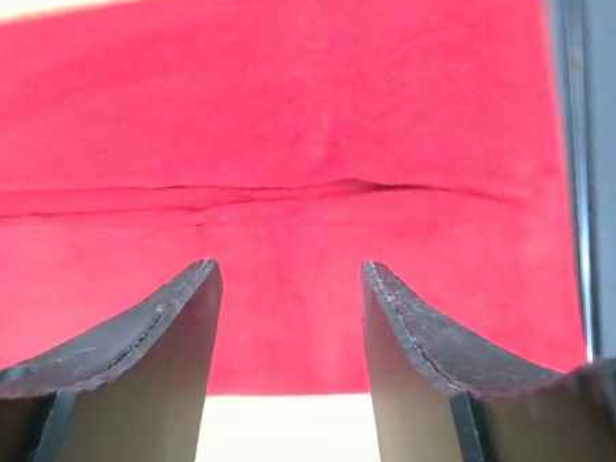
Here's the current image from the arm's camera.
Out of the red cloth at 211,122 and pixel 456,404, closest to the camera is pixel 456,404.
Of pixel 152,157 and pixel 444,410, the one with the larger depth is pixel 152,157.
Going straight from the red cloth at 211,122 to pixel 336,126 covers 7 cm.
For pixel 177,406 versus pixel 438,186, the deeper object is pixel 438,186.
